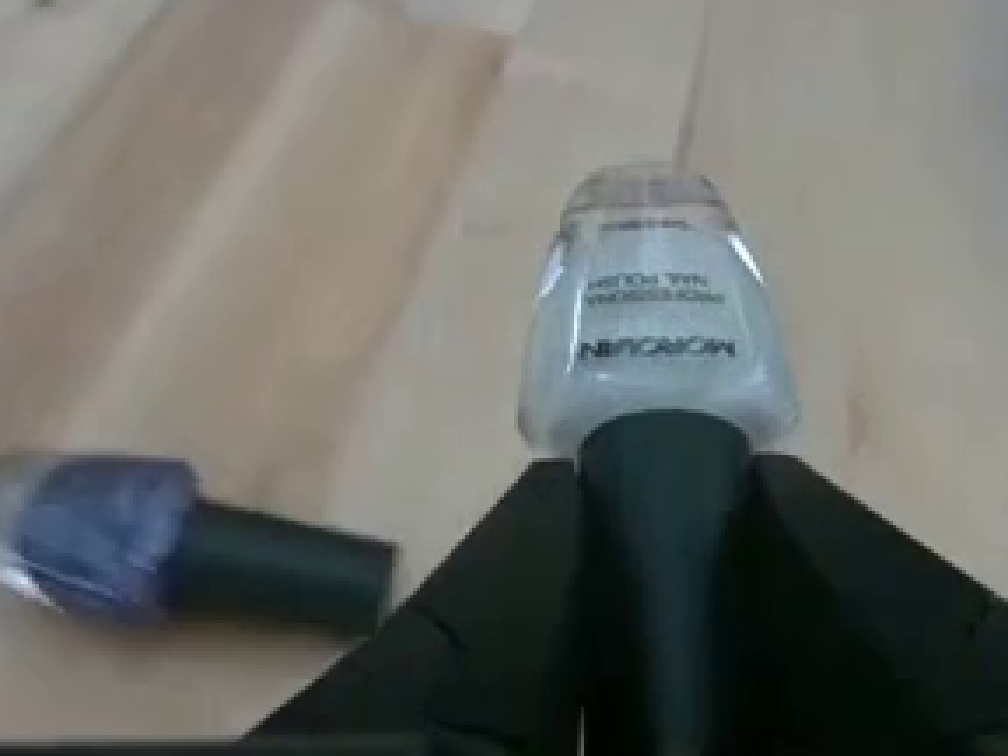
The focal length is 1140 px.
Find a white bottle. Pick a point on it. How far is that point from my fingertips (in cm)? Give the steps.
Where the fingertips would meet: at (672, 510), depth ≈ 11.0 cm
White bottle: at (652, 327), depth ≈ 11.4 cm
Ahead = object depth - fingertip depth = 11.4 - 11.0 = 0.4 cm
Right of the fingertips ≈ -0.2 cm
Down from the fingertips ≈ -1.8 cm
Distance = sqrt(ahead^2 + right^2 + down^2) = sqrt(0.4^2 + (-0.2)^2 + (-1.8)^2) = 1.9 cm
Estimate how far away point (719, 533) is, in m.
0.098
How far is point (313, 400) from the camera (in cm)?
20.4
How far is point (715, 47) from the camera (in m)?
0.291
